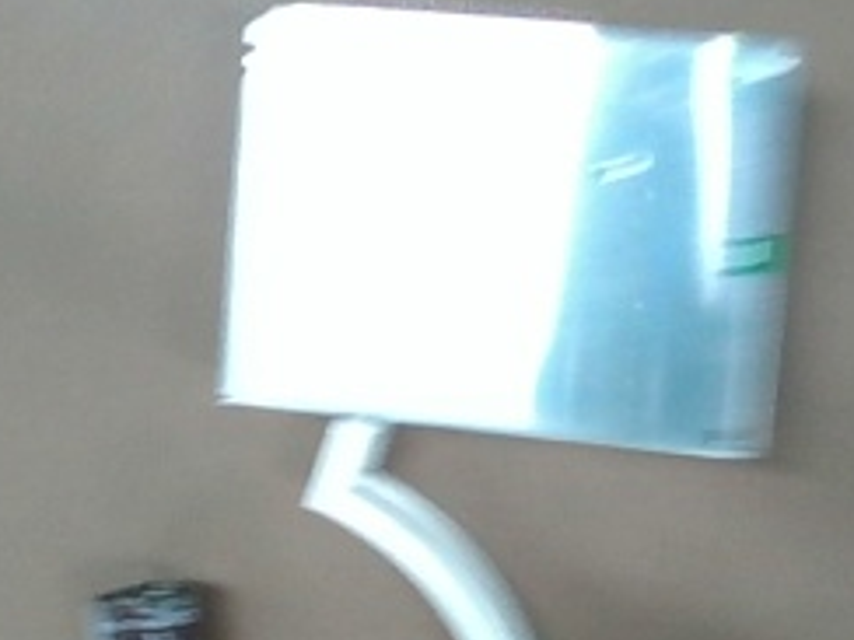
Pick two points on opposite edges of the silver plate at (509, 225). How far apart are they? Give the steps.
Physical span ≈ 10.2 cm
Edges: (493, 433), (528, 18)
Span in pixels = √((528 - 493)² + (433 - 18)²) = 416 px
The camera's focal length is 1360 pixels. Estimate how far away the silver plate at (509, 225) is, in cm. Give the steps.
Distance from the camera = focal length × physical span / span in pixels = 1360 × 10.2 / 416 = 33.3 cm
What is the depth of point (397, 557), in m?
0.373
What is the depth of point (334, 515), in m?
0.350
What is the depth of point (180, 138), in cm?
38.2
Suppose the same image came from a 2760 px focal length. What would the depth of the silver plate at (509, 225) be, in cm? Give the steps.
Distance from the camera = focal length × physical span / span in pixels = 2760 × 10.2 / 416 = 67.7 cm
